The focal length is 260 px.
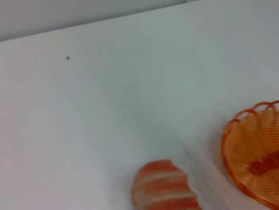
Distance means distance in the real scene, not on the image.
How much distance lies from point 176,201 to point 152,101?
0.146 m

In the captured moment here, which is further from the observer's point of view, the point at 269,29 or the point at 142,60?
the point at 269,29

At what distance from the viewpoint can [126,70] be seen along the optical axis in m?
0.376

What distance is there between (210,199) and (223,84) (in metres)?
0.185

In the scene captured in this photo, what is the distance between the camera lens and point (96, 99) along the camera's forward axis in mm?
336

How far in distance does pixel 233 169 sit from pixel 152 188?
0.107 meters

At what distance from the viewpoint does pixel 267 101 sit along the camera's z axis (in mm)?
406

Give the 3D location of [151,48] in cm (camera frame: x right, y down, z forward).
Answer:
(2.3, -9.1, 41.7)

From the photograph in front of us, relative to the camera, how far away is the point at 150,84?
373 millimetres

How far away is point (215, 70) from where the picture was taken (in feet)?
1.396

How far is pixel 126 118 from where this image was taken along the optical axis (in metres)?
0.331

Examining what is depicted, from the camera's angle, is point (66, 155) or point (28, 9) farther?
point (28, 9)

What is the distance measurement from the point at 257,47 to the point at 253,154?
24.3cm

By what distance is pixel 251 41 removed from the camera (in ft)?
1.635

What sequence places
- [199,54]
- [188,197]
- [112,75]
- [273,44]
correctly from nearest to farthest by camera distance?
1. [188,197]
2. [112,75]
3. [199,54]
4. [273,44]

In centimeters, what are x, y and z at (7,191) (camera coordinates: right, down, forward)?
(-12.3, 8.2, 25.6)

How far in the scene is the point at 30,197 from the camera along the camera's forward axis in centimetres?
25.6

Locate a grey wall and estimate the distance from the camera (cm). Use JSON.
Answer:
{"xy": [87, 13], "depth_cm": 40.4}
